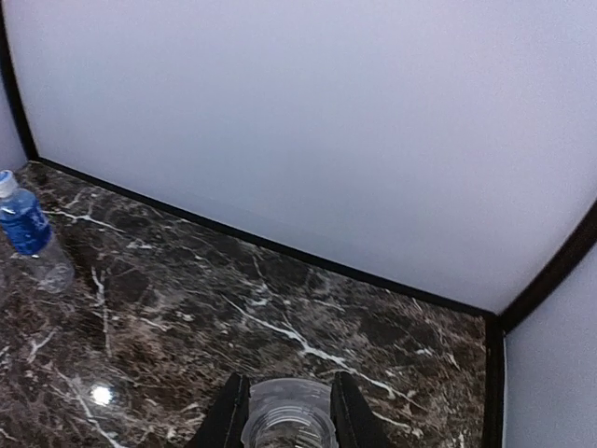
> Estimate the distance from the camera to point (x=162, y=15). Reply in plain English.
Maybe 0.362 metres.
> Estimate the distance from the camera to point (x=228, y=110). Reply in plain English.
Maybe 0.432 metres.
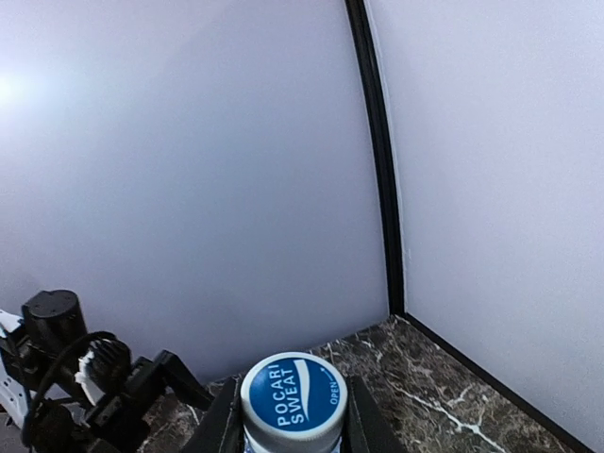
> Estimate the distance from the camera to point (x=565, y=257). Reply in plain English.
Maybe 0.314 metres.
> Estimate the distance from the camera to point (x=412, y=35). Reply in plain English.
Maybe 0.471 metres.
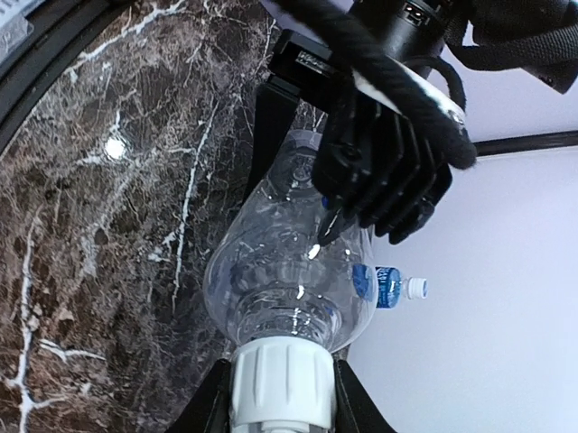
> Estimate the distance from the camera to point (x=164, y=351). Reply in plain English.
Maybe 0.315 metres.
> Estimate the distance from the camera to point (x=495, y=179). Reply in plain English.
Maybe 0.649 metres.
